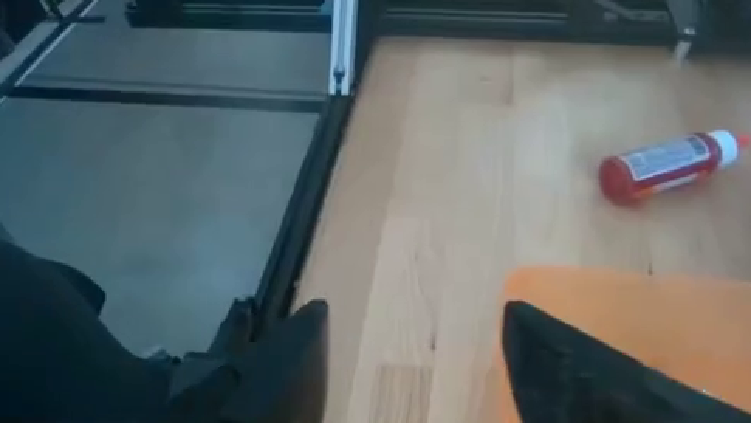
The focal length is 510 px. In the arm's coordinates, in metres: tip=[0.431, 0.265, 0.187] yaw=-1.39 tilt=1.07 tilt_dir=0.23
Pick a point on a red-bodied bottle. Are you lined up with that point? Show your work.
Red-bodied bottle: at (671, 161)
Where the gripper would land, going straight down: below the image
Error right in the image ≈ 0.190 m
Error up in the image ≈ 0.221 m
Image right, in the arm's axes = (cos(yaw), sin(yaw)) = (cos(-1.39), sin(-1.39)) = (0.180, -0.984)
Image up, in the arm's axes = (-sin(yaw), cos(yaw)) = (0.984, 0.180)
Move = error right * image right + error up * image up = 0.190 * (0.180, -0.984) + 0.221 * (0.984, 0.180) = (0.252, -0.147) m
Goal = tip + move = (0.431, 0.265) + (0.252, -0.147) = (0.683, 0.118) m
Distance to move = sqrt(0.252^2 + (-0.147)^2) = 0.292 m
Lined up (within 0.02 m)? 0.292 >= 0.02, so no
